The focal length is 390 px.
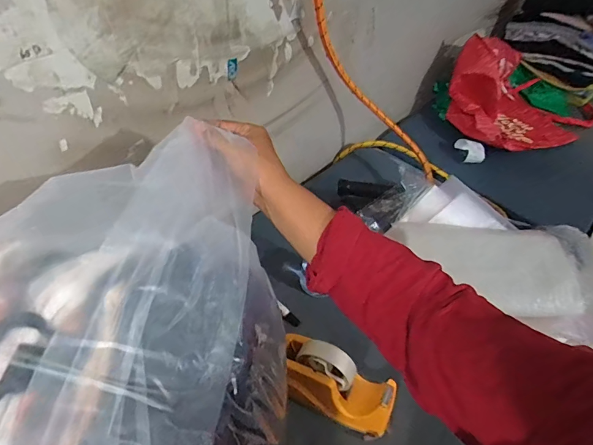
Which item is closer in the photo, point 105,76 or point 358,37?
point 105,76

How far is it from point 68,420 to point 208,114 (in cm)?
44.7

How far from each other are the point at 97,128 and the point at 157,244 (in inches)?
9.00

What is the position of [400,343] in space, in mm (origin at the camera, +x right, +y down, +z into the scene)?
(98, 114, 366)

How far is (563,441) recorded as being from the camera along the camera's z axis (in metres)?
0.20

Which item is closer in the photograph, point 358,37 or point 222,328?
point 222,328

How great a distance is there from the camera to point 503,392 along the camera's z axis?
0.26m

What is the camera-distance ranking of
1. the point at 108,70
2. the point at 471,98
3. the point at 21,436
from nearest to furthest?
1. the point at 21,436
2. the point at 108,70
3. the point at 471,98

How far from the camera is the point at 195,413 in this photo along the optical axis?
11.36 inches

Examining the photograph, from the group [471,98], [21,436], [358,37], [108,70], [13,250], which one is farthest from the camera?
[471,98]

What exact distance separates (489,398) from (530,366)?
0.131ft

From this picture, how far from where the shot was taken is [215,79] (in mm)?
580

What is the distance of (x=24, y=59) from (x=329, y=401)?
1.807 ft

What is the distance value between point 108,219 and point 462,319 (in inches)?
12.68

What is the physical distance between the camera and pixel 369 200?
0.80 m

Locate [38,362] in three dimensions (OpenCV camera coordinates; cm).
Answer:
(-18.5, 10.1, 29.1)

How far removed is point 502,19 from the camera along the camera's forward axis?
1.45 meters

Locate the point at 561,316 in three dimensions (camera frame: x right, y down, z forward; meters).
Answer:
(0.467, 0.166, 0.670)

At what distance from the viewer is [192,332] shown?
314mm

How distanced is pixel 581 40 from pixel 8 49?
5.194 ft

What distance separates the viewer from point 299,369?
568mm

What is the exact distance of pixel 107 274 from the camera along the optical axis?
1.099ft
